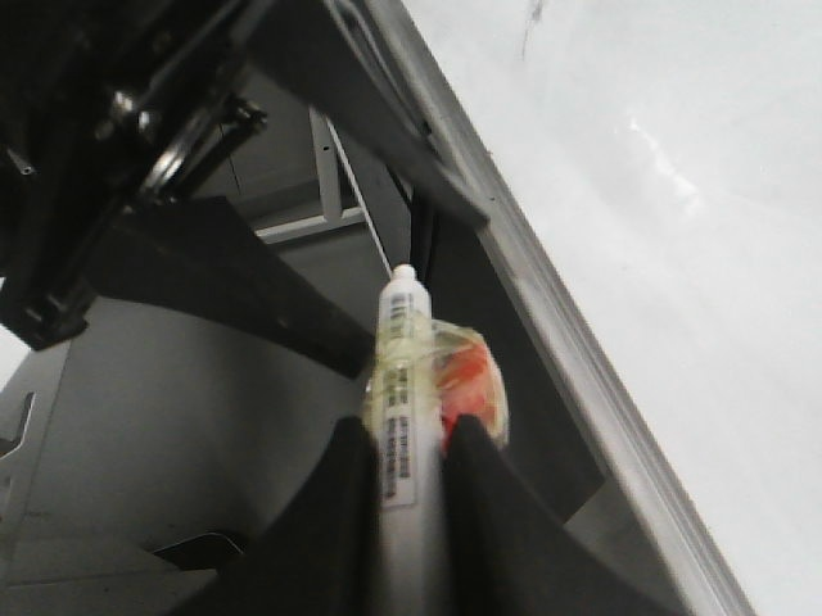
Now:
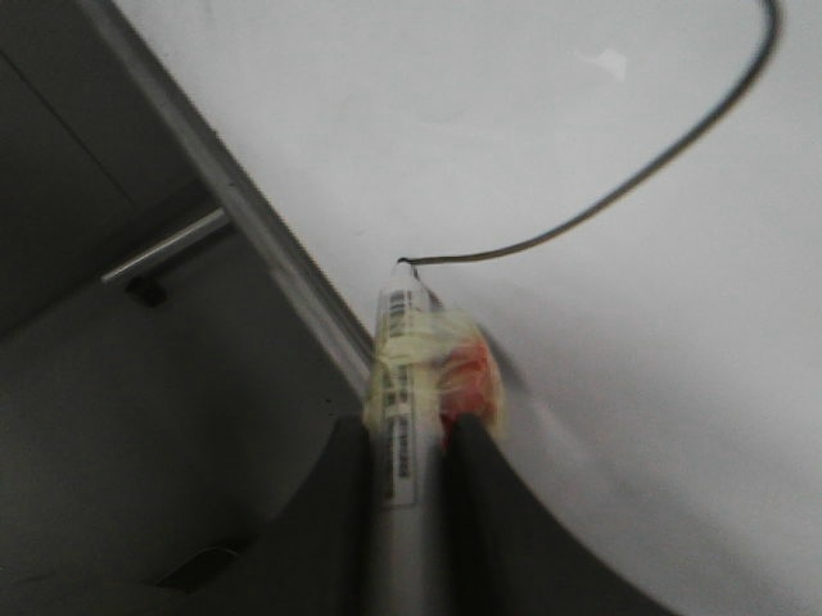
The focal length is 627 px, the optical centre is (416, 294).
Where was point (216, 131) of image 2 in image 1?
[490, 152]
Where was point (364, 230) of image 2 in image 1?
[631, 267]
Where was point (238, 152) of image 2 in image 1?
[509, 173]
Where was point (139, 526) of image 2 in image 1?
[147, 488]
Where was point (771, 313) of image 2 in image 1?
out of view
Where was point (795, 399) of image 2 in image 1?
out of view
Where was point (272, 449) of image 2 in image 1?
[295, 456]
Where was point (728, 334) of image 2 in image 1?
out of view
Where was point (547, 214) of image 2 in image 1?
out of view
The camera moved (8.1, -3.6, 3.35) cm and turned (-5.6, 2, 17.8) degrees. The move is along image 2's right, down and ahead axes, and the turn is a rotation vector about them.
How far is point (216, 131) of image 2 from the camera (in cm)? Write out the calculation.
Same point in image 1: (490, 152)
Lens distortion: small
Corrected for the turn = (490, 152) rotated by (5.6, -2, -17.8) degrees = (412, 74)
Shift in x = 412 - 216 = 196 px
Pixels from centre = 412 - 416 = -4 px
Depth = (focal length * move right - pixels from centre * move ahead) / shift = (627 * 8.1 - (-4) * 3.35) / 196 = (5078.7 - (-13.4)) / 196 = 5092.1 / 196 = 26.0 cm
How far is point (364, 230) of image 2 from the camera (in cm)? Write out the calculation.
Same point in image 1: (631, 267)
Lens distortion: small
Corrected for the turn = (631, 267) rotated by (5.6, -2, -17.8) degrees = (582, 145)
Shift in x = 582 - 364 = 218 px
Pixels from centre = 582 - 416 = 166 px
Depth = (focal length * move right - pixels from centre * move ahead) / shift = (627 * 8.1 - 166 * 3.35) / 218 = (5078.7 - 556.1) / 218 = 4522.6 / 218 = 20.7 cm
